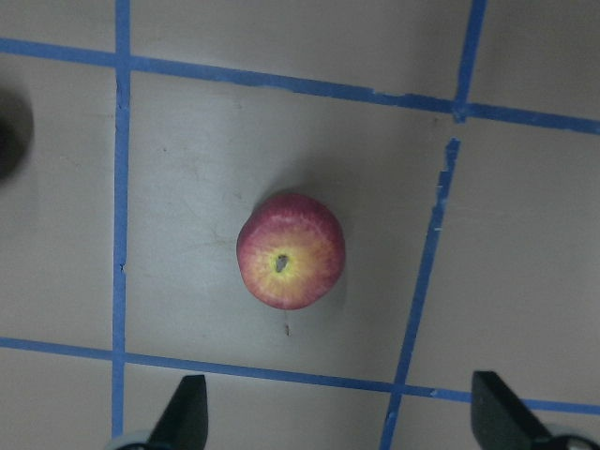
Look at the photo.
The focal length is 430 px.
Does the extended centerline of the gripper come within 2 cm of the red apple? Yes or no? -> No
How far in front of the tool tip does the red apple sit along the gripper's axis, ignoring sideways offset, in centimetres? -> About 12.0 cm
